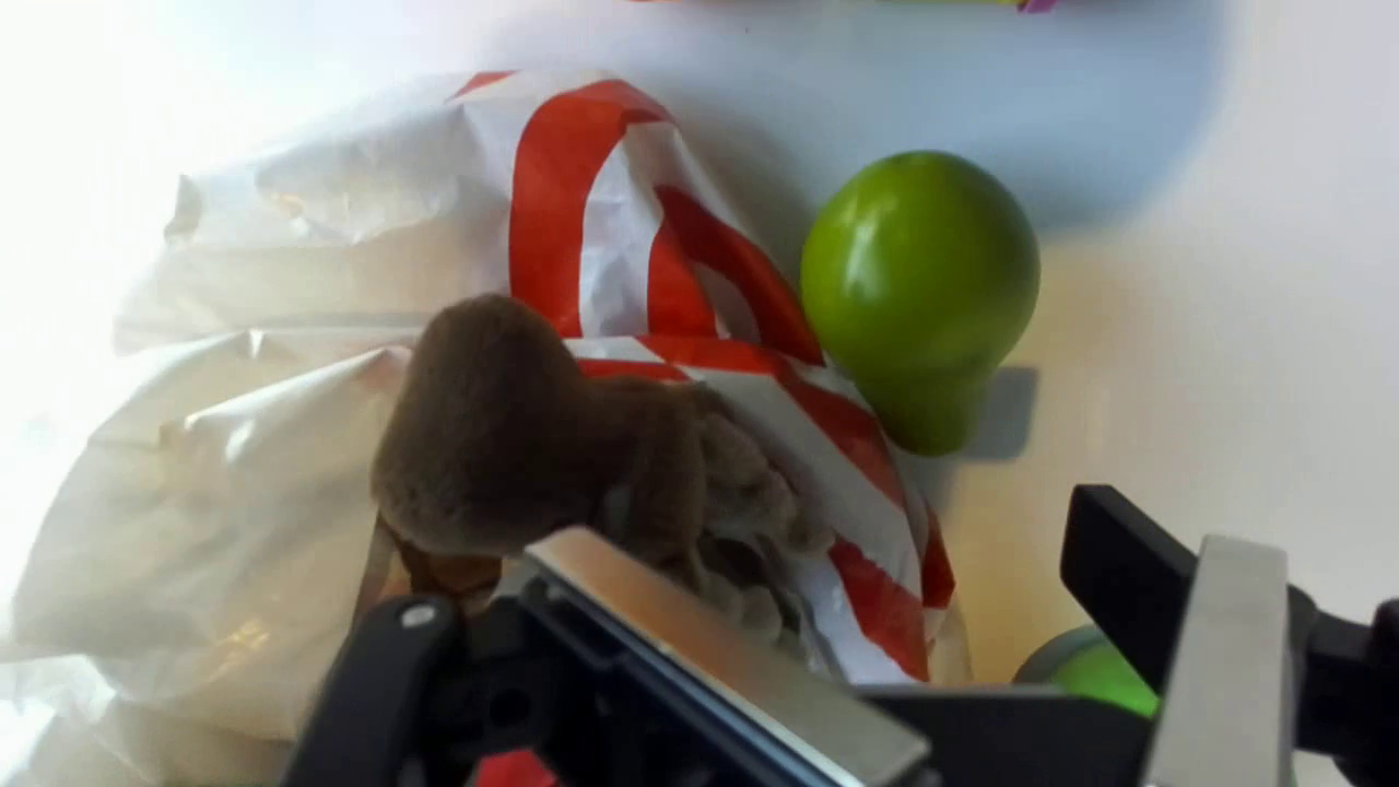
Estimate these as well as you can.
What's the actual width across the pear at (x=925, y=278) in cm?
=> roughly 7 cm
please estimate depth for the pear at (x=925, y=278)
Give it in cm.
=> roughly 21 cm
